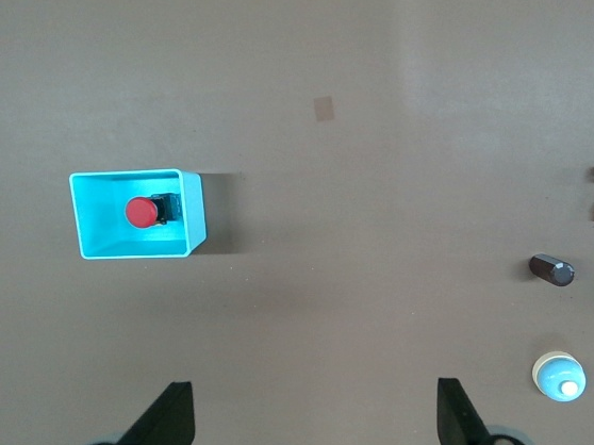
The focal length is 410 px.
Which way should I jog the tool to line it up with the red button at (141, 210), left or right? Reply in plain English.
Compared with the jaws, the red button at (141, 210) is off to the left.
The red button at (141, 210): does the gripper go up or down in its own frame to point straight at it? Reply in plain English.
To aim directly at the red button at (141, 210), the end effector must shift, in its own frame, up.
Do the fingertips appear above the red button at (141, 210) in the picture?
No.
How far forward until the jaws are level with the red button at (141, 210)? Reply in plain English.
The remaining forward travel before the fingers are even with the red button at (141, 210) is 33 centimetres.
